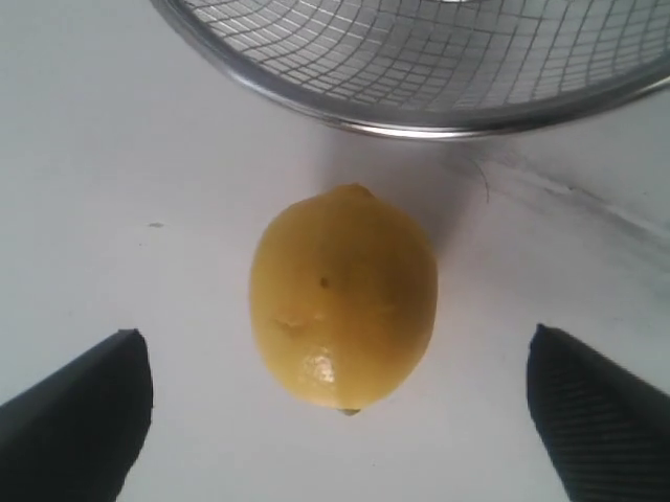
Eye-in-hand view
1. Tell me if the lemon at (343, 295) would slide into a 0.03m opening without touching the sides.
A: No
B: Yes
A
2. Camera distance of the lemon at (343, 295)?
A: 0.13m
B: 0.08m
A
